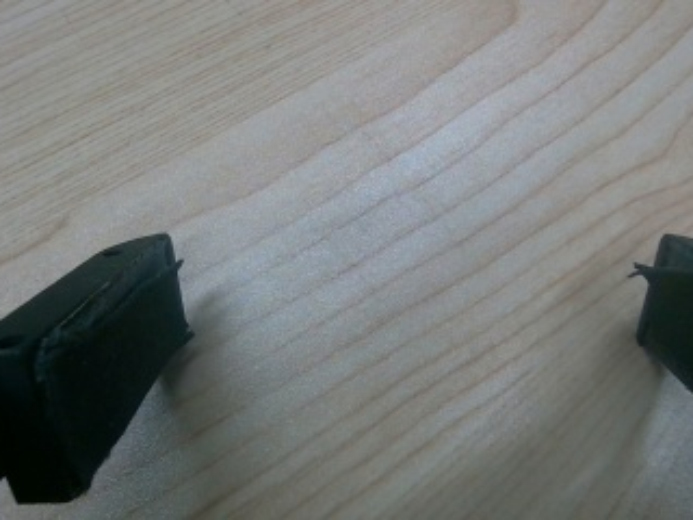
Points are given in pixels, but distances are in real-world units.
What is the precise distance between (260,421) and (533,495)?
2.06 inches

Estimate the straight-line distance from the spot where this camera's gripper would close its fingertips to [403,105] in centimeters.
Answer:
4.1

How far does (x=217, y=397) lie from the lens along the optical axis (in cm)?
9.3

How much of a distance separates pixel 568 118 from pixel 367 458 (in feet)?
0.30

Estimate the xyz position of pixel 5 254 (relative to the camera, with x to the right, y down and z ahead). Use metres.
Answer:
(-0.074, -0.001, 0.107)

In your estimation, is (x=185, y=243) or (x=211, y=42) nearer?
(x=185, y=243)

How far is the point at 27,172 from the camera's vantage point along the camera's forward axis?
11.4 cm

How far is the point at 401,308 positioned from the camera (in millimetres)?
97

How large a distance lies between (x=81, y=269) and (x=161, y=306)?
1.3 centimetres

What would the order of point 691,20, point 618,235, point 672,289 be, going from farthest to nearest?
point 691,20 → point 618,235 → point 672,289

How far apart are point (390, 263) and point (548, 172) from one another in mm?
44

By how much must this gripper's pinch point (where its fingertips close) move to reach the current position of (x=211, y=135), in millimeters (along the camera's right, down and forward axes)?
(-49, -32, 5)

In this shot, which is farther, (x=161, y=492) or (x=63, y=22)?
(x=63, y=22)

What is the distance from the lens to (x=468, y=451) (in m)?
0.09

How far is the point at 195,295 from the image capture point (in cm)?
10.0

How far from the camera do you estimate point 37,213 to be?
0.11 meters

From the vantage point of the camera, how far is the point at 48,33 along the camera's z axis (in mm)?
131

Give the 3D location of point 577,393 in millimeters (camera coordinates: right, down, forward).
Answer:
(45, 26, 90)

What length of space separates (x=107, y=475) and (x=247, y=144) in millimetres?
75

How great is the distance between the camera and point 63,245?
0.11 meters

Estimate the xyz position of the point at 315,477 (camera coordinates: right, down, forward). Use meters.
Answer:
(-0.006, 0.040, 0.086)

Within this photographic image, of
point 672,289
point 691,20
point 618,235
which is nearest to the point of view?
point 672,289

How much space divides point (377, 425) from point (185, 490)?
0.04 meters

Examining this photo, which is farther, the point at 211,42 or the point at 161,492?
the point at 211,42

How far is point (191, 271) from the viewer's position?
10.3 centimetres

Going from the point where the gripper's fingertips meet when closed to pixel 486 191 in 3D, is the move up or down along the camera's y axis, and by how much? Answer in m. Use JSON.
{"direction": "up", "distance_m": 0.018}

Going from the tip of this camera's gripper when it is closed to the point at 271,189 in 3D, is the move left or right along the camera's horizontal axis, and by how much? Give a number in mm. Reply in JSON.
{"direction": "left", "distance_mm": 34}
